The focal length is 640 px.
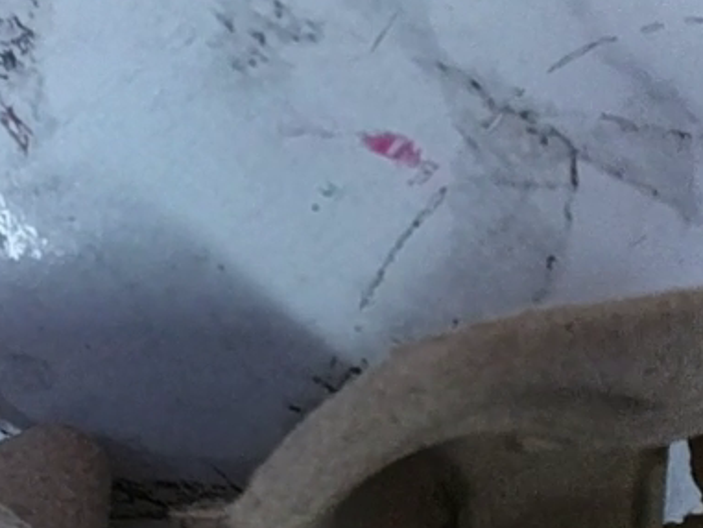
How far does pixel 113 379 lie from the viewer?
97mm

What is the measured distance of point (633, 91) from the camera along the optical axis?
98 mm

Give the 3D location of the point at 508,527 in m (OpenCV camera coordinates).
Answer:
(0.029, 0.047, 0.106)

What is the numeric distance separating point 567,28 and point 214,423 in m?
0.086

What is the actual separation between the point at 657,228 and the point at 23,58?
0.356ft

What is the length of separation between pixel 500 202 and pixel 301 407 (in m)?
0.045

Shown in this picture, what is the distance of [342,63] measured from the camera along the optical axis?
9.3cm

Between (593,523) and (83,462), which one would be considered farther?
(593,523)

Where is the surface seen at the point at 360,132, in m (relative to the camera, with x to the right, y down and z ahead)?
(0.002, -0.020, 0.094)

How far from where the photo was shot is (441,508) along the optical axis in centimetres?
10.3

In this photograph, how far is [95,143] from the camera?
0.298 feet

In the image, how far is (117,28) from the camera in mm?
88

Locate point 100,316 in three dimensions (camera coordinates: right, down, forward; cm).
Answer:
(-4.0, 0.8, 9.5)

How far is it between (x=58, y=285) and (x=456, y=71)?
0.071 metres

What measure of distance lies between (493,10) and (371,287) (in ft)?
0.156

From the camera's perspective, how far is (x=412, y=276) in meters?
0.099

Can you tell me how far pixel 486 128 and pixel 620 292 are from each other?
0.036 m

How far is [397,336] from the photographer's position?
0.100m

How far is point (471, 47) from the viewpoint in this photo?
94 mm
